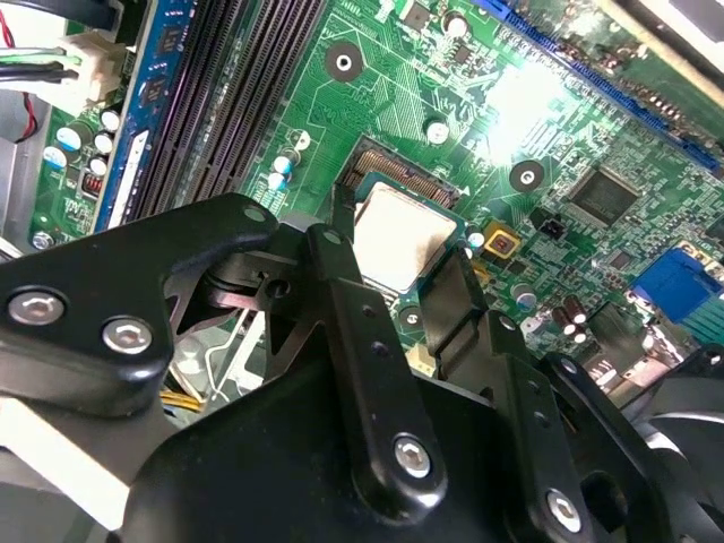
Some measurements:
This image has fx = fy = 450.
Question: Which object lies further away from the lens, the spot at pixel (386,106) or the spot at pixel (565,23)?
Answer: The spot at pixel (386,106).

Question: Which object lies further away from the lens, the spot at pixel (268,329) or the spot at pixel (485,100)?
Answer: The spot at pixel (485,100).

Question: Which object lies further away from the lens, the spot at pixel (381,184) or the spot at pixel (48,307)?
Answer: The spot at pixel (381,184).

